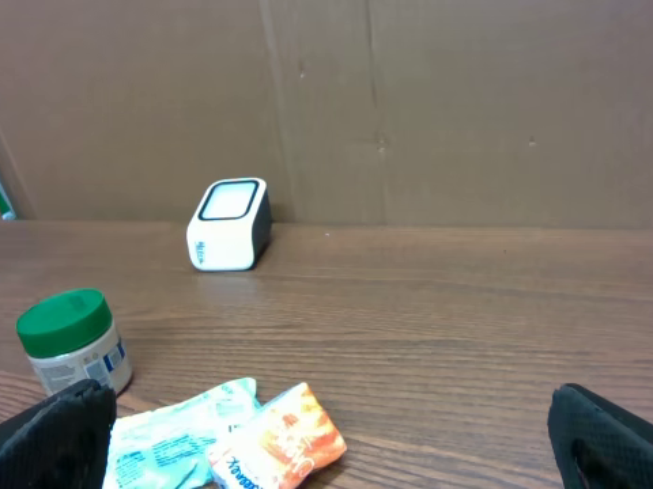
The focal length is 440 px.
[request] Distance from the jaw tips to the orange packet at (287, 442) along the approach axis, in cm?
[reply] 12.6
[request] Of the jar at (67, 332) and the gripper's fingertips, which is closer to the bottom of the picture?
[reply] the gripper's fingertips
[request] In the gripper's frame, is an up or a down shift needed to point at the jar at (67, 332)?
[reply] down
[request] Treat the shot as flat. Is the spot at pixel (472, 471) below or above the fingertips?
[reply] below
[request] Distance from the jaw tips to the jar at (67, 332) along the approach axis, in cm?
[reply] 20.5
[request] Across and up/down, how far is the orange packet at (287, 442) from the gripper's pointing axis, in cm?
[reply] 3.4 left, then 15.6 down
